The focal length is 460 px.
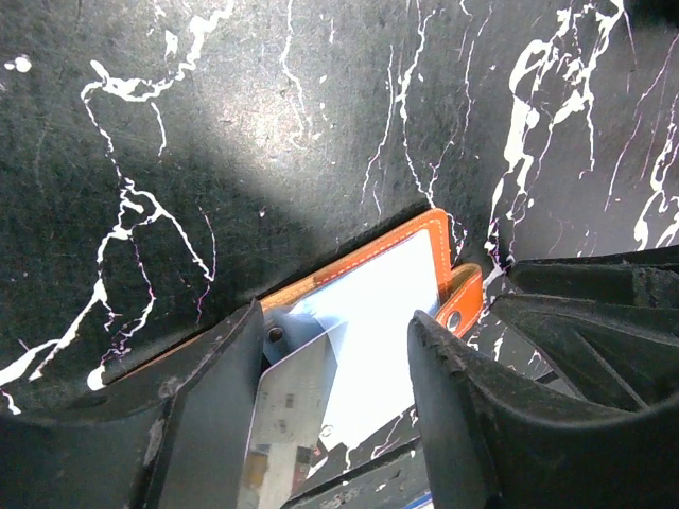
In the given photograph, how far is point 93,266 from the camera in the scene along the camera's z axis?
0.412 ft

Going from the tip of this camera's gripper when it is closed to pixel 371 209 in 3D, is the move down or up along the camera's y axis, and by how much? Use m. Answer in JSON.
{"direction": "up", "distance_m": 0.036}

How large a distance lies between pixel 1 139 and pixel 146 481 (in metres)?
0.086

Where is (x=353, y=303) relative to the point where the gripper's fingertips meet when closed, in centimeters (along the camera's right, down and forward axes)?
(0.8, 0.0, 2.7)

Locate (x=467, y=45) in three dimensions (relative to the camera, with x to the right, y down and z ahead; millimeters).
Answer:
(43, -71, 155)

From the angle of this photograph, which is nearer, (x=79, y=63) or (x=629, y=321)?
(x=79, y=63)

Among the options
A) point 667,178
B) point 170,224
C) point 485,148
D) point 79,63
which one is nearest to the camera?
point 79,63

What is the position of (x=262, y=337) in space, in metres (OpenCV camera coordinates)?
(-0.024, 0.027, 0.146)

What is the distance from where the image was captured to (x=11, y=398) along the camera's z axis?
0.430 ft

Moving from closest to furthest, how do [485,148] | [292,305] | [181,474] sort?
[181,474] → [292,305] → [485,148]

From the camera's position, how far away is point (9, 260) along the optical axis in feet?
0.373

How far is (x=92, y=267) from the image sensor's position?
126 millimetres

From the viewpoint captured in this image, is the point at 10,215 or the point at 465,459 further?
the point at 10,215

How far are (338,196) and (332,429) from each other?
0.113m

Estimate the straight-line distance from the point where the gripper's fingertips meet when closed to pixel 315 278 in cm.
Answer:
2.0

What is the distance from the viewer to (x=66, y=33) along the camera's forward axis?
0.324 feet

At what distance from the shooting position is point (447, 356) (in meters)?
0.097

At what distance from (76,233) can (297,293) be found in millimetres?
72

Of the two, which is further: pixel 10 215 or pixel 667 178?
pixel 667 178

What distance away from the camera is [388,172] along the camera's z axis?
0.163m

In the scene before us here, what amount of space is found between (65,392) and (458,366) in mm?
120

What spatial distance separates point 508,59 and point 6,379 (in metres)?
0.193

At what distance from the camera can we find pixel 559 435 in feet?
0.146

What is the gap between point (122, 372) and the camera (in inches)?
5.76

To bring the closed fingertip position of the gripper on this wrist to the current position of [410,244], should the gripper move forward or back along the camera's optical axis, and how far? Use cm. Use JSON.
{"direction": "forward", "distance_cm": 2.9}

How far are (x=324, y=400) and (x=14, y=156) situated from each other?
13.2 cm

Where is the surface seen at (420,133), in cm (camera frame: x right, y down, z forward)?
(2.9, -4.3, 16.2)
